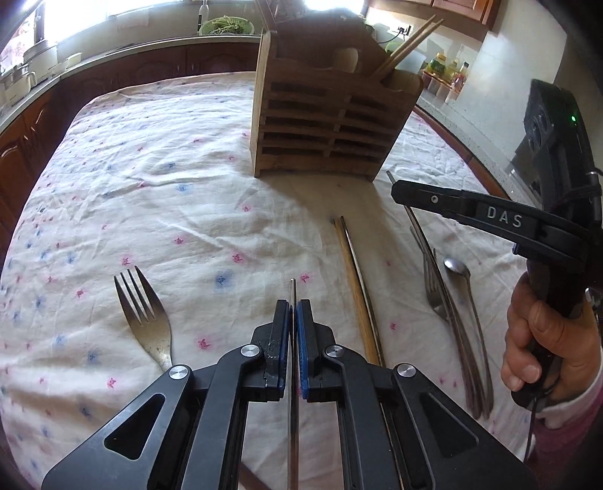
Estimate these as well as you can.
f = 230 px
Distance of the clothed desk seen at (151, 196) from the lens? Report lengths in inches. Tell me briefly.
Measured from the camera, the clothed desk seen at (151, 196) is 7.0 in away.
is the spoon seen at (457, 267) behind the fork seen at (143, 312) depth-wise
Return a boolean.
true
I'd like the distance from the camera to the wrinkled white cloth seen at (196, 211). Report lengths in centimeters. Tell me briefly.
The wrinkled white cloth seen at (196, 211) lies at roughly 17.8 cm from the camera.
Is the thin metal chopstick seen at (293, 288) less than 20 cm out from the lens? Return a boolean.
true
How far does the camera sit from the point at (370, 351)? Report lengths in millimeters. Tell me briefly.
In this image, the depth of the point at (370, 351) is roughly 141 mm.
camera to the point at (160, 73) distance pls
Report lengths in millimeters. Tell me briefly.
From the viewpoint of this photo, the point at (160, 73) is 732 mm away.
